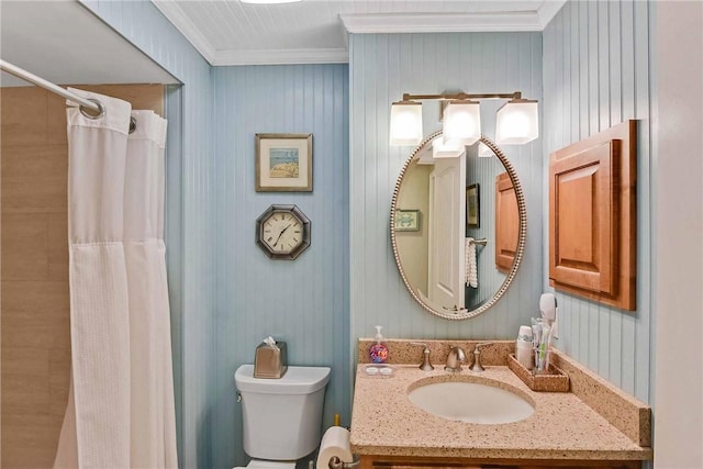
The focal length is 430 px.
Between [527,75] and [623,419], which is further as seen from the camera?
[527,75]

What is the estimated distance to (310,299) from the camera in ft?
7.44

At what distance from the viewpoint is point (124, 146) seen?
158 centimetres

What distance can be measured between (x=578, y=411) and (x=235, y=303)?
161 cm

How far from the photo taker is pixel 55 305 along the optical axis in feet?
6.53

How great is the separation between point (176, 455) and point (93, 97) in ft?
4.63

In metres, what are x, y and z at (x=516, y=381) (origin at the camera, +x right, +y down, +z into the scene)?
(0.64, 0.57, 1.69)

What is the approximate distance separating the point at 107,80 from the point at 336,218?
3.96ft

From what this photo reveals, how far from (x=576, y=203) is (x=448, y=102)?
661mm

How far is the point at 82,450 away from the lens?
56.1 inches

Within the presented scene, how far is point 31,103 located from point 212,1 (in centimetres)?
102

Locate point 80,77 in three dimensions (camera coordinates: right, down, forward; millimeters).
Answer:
(-1154, -670, 1852)

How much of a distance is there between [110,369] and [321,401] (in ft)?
3.29

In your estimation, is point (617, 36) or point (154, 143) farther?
point (154, 143)

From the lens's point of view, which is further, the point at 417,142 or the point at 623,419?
the point at 417,142

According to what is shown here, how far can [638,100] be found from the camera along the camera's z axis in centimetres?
121

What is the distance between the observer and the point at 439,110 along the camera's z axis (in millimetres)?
1896

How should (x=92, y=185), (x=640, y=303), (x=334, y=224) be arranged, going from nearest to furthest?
(x=640, y=303) < (x=92, y=185) < (x=334, y=224)

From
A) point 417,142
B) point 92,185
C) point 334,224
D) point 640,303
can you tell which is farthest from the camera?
point 334,224

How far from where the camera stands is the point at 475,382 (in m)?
1.74

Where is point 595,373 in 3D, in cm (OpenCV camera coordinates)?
(81, 46, 144)

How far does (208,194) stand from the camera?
222 cm

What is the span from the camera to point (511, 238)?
1.88 metres
